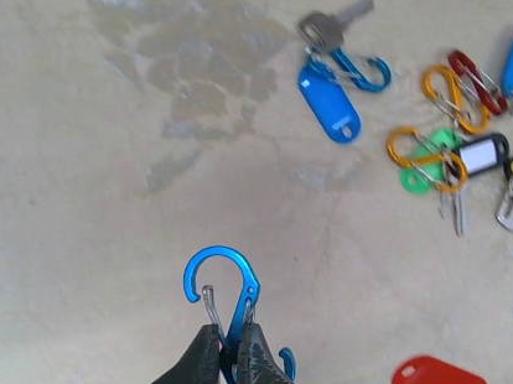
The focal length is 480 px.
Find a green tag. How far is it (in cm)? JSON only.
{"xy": [446, 138], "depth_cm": 28.6}
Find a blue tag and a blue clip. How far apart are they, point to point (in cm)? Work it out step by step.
Blue tag: at (325, 96), depth ≈ 26.4 cm
Blue clip: at (250, 288), depth ≈ 14.9 cm
Gap in the image plane ≈ 10.5 cm
Depth gap = 26.4 − 14.9 = 11.5 cm
Distance = √(gap in the image plane² + depth gap²) = √(10.5² + 11.5²) = 15.6 cm
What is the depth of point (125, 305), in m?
0.232
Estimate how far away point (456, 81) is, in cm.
28.8
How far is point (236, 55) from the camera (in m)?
0.251
